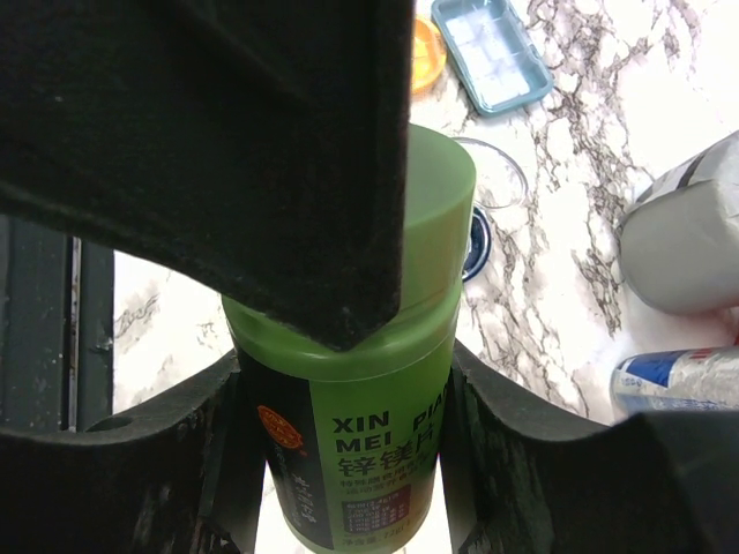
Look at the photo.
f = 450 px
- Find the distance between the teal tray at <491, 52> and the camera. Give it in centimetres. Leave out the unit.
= 38.3
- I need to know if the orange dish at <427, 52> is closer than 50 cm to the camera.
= Yes
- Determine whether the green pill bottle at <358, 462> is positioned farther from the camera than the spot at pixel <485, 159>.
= No
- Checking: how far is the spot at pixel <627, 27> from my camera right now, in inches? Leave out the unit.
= 15.9
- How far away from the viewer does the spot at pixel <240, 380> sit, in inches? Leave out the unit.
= 4.0
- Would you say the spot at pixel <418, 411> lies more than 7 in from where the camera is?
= No
